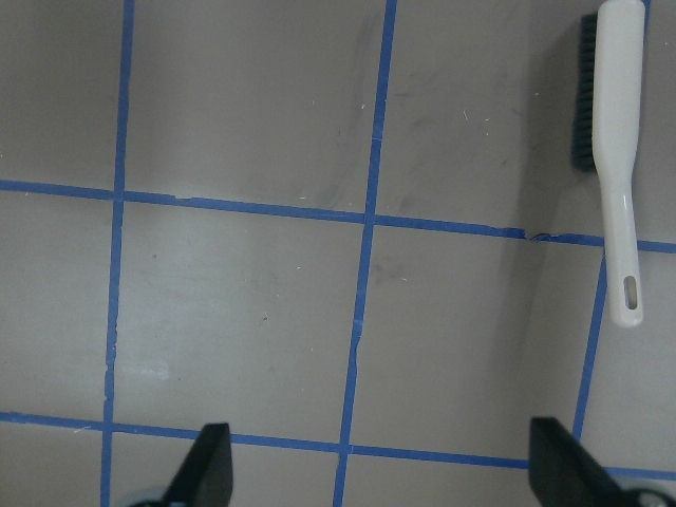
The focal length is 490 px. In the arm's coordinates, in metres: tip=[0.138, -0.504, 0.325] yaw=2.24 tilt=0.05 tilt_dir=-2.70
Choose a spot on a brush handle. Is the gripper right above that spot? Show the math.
Brush handle: pixel (625, 298)
Spot straight below the gripper: (351, 294)
Offset right in the image ~ 0.224 m
Offset up in the image ~ 0.004 m
Image right, in the arm's axes = (cos(yaw), sin(yaw)) = (cos(2.24), sin(2.24)) = (-0.620, 0.784)
Image up, in the arm's axes = (-sin(yaw), cos(yaw)) = (-0.784, -0.620)
Move = offset right * image right + offset up * image up = 0.224 * (-0.620, 0.784) + 0.004 * (-0.784, -0.620) = (-0.142, 0.173) m
Target = tip + move = (0.138, -0.504) + (-0.142, 0.173) = (-0.004, -0.331) m
Distance to move = sqrt((-0.142)**2 + 0.173**2) = 0.224 m
Lined up (within 0.02 m)? 0.224 >= 0.02, so no
